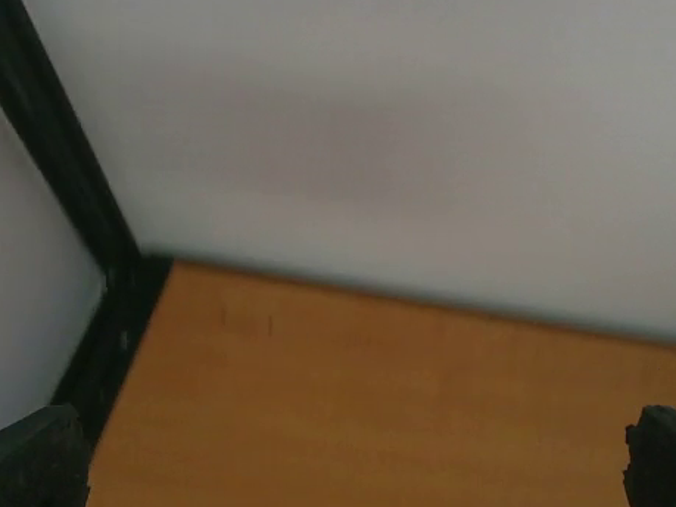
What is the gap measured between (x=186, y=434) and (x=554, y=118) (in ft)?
1.08

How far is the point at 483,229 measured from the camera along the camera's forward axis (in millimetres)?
404

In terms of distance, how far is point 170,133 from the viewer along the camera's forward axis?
389 mm

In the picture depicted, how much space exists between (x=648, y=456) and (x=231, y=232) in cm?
41.7

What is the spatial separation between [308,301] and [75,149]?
0.21 metres

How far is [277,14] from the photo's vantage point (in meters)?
0.29

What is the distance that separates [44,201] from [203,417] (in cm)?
20.1

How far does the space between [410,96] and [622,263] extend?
20.4 centimetres

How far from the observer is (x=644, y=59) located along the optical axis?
0.889 feet

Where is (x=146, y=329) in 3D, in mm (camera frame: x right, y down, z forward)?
(-161, 64, 491)

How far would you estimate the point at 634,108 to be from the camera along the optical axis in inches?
11.60

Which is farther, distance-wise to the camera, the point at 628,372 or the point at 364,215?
the point at 628,372

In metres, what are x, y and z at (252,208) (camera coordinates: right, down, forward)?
(-0.065, -0.035, 0.444)

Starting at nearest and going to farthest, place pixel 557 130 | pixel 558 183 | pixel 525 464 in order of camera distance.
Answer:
pixel 557 130 < pixel 558 183 < pixel 525 464

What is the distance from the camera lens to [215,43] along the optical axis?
31.8 centimetres

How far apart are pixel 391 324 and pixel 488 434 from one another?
0.11 m

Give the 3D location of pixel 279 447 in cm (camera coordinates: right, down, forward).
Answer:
(-4.2, 14.0, 42.3)

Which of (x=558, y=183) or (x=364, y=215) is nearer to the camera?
(x=558, y=183)

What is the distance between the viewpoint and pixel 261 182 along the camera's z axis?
1.360ft

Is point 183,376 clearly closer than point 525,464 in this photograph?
No

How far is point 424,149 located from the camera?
13.84 inches

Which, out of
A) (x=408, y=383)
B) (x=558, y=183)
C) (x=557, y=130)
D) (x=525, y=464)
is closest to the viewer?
(x=557, y=130)

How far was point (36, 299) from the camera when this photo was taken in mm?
444
